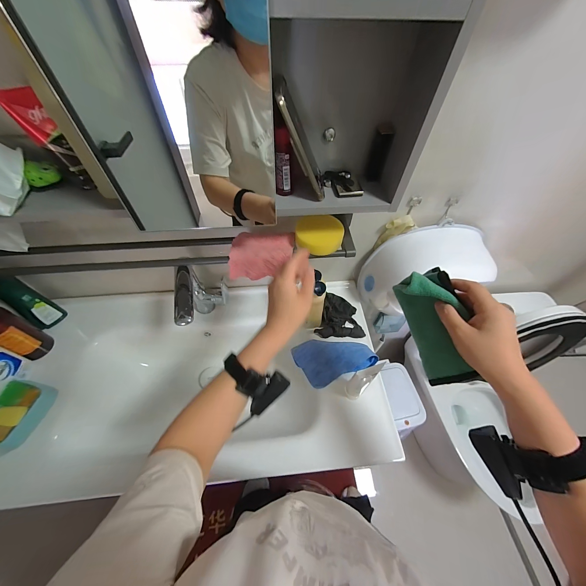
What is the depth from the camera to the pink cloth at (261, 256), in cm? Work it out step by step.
Edges: (228, 254), (292, 254)
Physical size parallel to the image plane ≈ 13.6 cm
Size in the image = 292 − 228 = 64 px
Focal length ≈ 250 px
Distance = focal length × physical size ÷ size in the image = 250 × 13.6 ÷ 64 = 53.1 cm
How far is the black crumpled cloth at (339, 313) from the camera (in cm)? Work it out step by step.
Edges: (314, 331), (364, 331)
Physical size parallel to the image plane ≈ 14.1 cm
Size in the image = 364 − 314 = 50 px
Distance = focal length × physical size ÷ size in the image = 250 × 14.1 ÷ 50 = 70.5 cm
